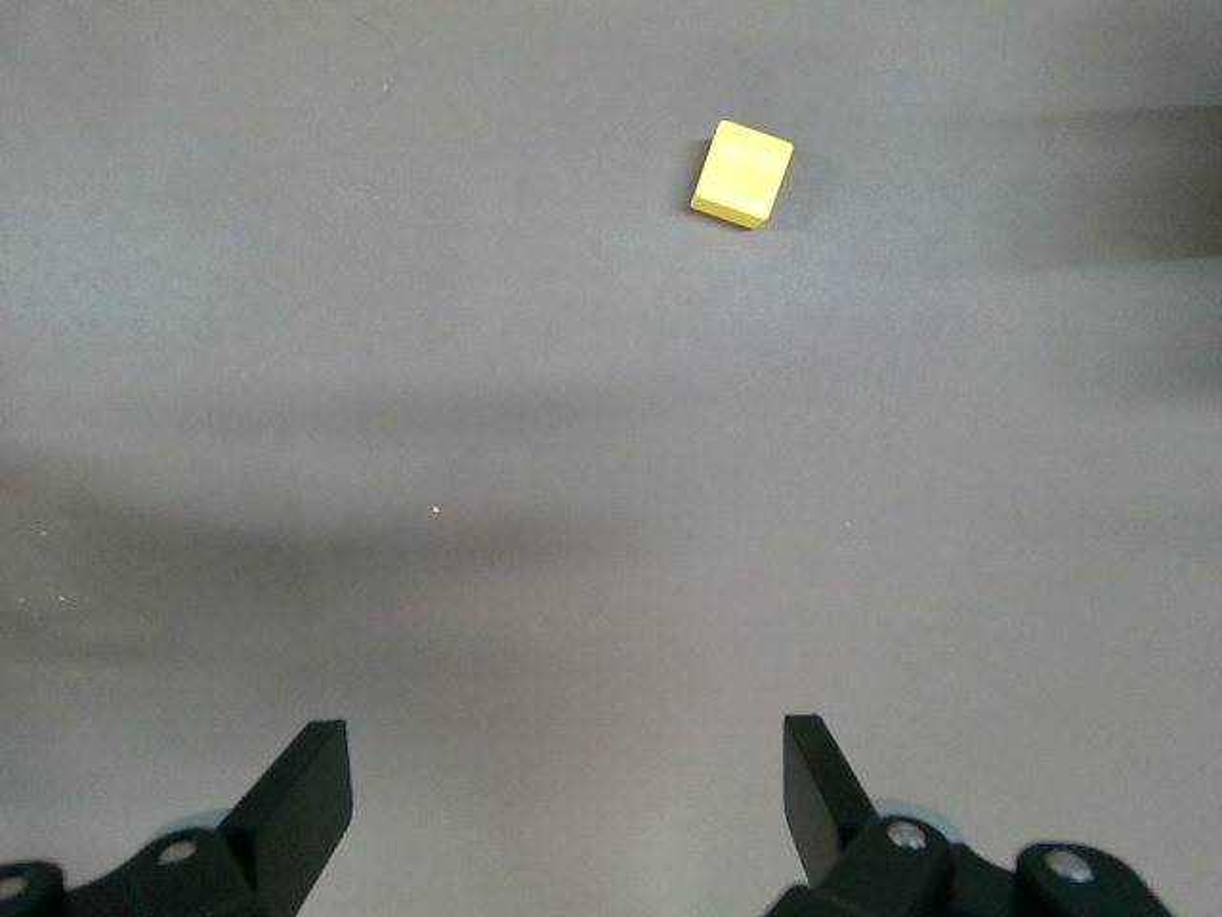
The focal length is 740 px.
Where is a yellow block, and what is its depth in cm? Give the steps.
Position in the image: (749, 161)
Edges: (704, 162), (778, 188)
Span in pixels = √((778 - 704)² + (188 - 162)²) = 78 px
Real span ≈ 4.9 cm
Depth = focal length · real span / span in pixels = 740 · 4.9 / 78 = 46.5 cm
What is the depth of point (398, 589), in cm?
56.8
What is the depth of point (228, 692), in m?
0.589
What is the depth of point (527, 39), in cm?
49.1
